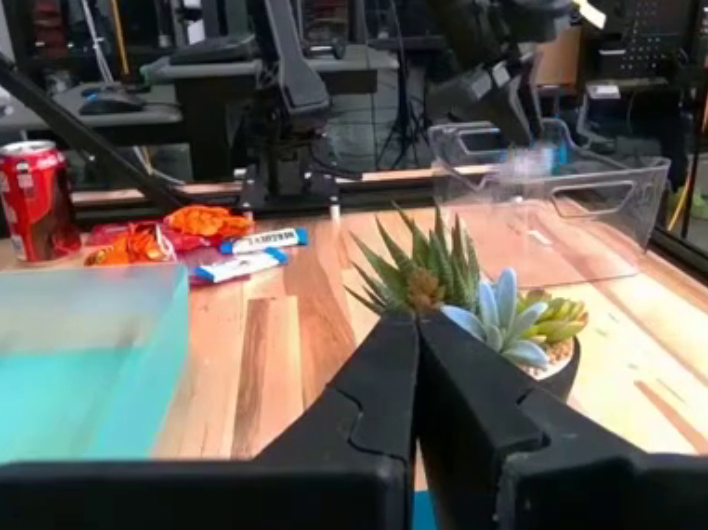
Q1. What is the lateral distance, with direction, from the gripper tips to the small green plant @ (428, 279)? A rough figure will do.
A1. Right by 1in

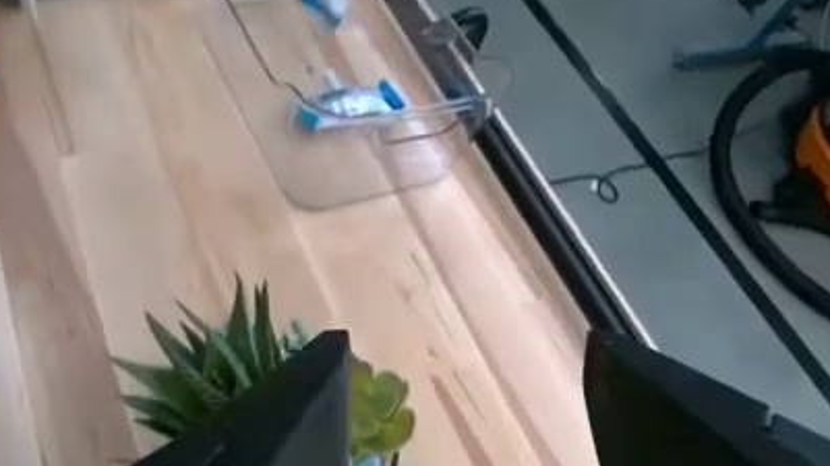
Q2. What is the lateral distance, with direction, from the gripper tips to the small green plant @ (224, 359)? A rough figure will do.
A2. Left by 4in

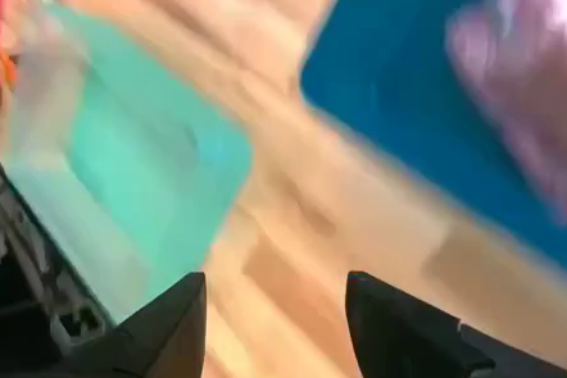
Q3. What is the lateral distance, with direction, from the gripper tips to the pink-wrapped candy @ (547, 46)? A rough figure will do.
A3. Right by 5in

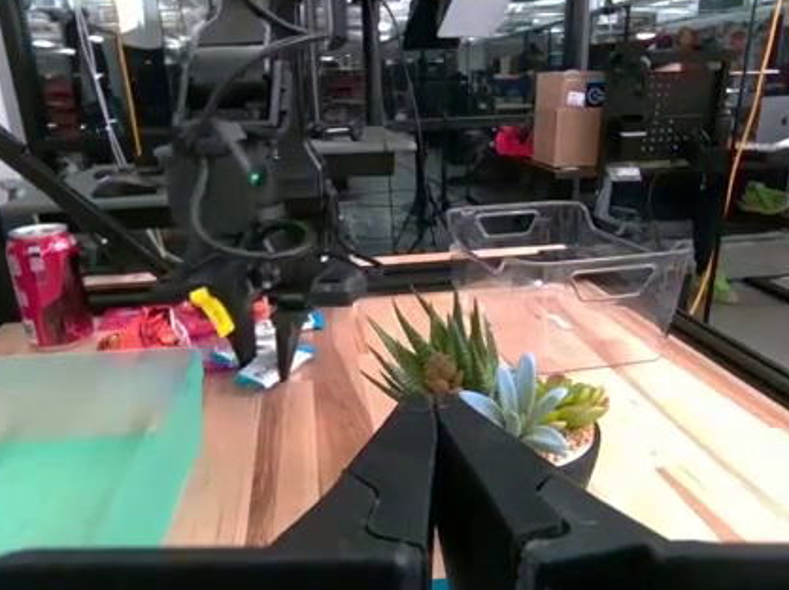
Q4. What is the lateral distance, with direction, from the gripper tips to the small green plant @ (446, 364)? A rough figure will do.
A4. Right by 1in

